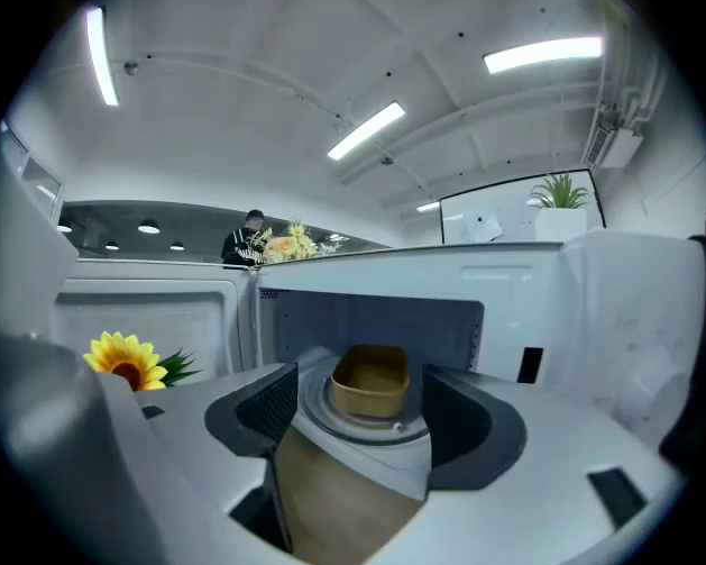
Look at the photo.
Measured from the camera, the container at 370,382 is 0.283 m away.
The vector from the container at 370,382 to point 302,418 has a length of 0.136 m.
The camera sees point 432,360 at a depth of 0.324 m.
Seen from the camera, point 238,299 lies at a depth of 0.230 m.
In this image, the depth of point 375,384 is roughly 0.275 m.
Of point 401,295 and point 467,229, the shallower in depth is point 401,295.
Along the camera's viewing axis, point 302,418 is 0.196 m out.
The estimated depth of point 458,273 from the camera is 0.091 m.
